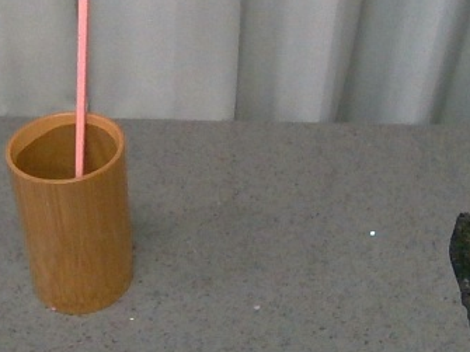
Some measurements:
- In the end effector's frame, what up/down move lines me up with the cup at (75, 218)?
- Go 17.9 cm down.
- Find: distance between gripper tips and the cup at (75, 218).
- It measures 27.9 cm.
